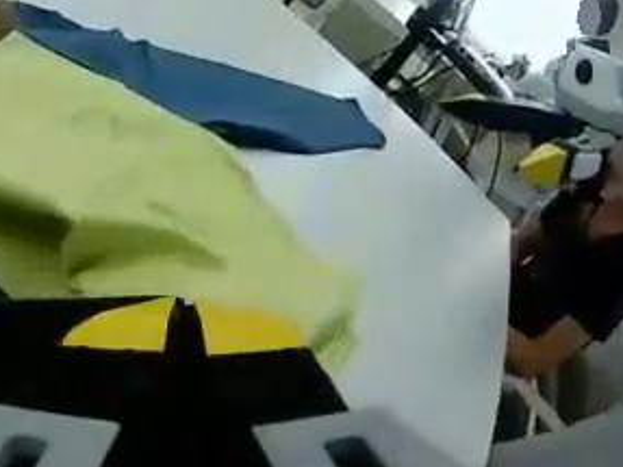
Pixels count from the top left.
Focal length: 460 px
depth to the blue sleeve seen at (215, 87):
37.8 cm.
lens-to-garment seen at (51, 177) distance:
16.7 cm.
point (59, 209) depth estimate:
15.0 cm.
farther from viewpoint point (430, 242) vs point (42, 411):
Point (430, 242).
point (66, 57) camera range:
26.6 cm.
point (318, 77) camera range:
58.6 cm.
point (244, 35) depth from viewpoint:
52.2 cm.
